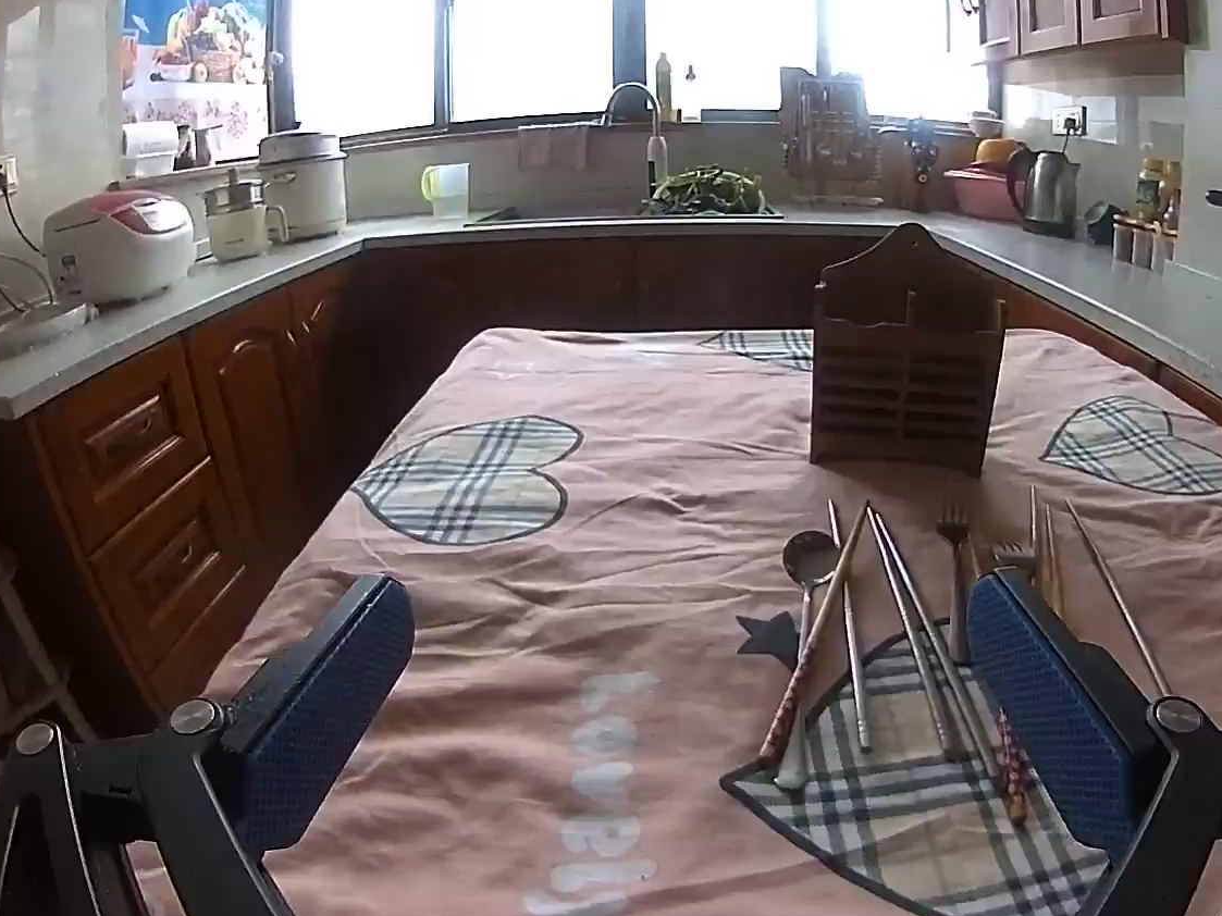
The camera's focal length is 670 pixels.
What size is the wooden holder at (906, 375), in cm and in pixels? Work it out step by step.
True size ≈ 19.2 cm
Opposite edges: (894, 463), (917, 224)
Apparent size = sqrt((917 - 894)^2 + (463 - 224)^2) = 240 px
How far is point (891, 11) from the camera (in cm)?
203.4
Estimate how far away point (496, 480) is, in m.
0.48
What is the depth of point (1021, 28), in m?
1.38
